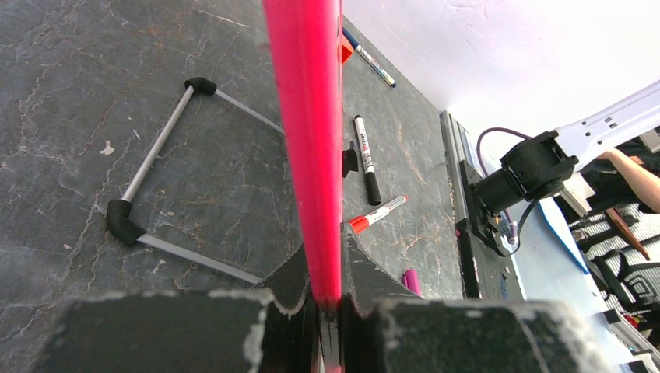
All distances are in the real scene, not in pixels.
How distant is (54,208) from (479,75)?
0.790m

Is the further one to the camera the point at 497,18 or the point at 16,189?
the point at 497,18

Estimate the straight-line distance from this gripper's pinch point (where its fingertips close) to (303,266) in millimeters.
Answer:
55

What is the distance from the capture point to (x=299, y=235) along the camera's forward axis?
0.264 m

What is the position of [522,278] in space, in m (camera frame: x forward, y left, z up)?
(0.538, -0.300, -0.146)

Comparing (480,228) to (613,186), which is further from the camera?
(613,186)

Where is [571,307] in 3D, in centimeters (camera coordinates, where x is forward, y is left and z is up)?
(62.7, -44.3, -22.4)

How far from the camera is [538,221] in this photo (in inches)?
32.53

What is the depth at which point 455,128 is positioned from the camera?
0.776 metres

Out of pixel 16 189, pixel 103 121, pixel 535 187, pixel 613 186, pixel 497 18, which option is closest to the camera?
pixel 16 189

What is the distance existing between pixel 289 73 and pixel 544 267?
0.752m

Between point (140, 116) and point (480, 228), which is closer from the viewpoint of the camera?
point (140, 116)

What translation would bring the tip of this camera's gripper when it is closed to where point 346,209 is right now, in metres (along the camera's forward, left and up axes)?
(0.176, -0.013, -0.002)

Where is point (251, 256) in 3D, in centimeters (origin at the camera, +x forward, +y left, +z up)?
(22.5, 5.6, -4.5)

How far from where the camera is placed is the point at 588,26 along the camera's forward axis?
2.153 feet

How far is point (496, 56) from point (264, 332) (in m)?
0.824

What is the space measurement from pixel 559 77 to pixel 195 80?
768mm

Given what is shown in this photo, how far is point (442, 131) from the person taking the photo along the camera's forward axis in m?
0.732

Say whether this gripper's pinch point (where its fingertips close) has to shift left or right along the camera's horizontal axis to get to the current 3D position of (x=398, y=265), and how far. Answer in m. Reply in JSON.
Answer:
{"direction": "right", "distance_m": 0.064}

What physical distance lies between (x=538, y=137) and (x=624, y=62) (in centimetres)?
39.1

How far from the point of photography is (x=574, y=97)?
749mm

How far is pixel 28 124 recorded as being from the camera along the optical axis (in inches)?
6.92

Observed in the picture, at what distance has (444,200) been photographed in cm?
49.8

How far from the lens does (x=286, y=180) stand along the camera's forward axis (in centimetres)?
29.0

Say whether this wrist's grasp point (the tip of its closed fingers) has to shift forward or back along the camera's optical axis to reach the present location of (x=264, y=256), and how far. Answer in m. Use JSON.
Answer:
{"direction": "forward", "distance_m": 0.081}

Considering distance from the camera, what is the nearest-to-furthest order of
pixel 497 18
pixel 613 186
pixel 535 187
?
1. pixel 535 187
2. pixel 497 18
3. pixel 613 186

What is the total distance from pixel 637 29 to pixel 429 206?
59.9 centimetres
